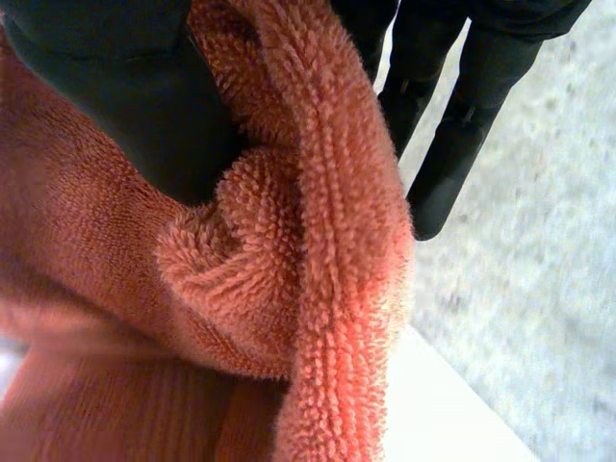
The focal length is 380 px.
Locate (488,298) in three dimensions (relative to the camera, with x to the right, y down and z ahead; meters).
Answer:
(0.255, 0.099, 0.524)

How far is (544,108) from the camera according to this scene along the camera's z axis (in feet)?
1.663

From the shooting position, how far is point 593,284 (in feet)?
1.556

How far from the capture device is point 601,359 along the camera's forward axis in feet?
1.534

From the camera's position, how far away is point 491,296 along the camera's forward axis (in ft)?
1.714

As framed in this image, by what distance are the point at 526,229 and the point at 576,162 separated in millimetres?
105

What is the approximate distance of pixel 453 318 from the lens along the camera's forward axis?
1.777 ft

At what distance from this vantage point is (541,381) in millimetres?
492

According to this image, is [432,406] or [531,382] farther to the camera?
[531,382]

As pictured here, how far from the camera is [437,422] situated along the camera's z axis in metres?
0.359

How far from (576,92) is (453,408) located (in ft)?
1.410

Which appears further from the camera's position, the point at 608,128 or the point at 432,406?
the point at 608,128

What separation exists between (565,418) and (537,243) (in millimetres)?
224

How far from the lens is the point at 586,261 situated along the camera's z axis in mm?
479

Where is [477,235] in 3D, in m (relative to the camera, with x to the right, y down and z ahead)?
(0.245, 0.011, 0.534)

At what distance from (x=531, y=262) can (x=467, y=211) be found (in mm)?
107

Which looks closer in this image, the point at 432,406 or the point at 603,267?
the point at 432,406

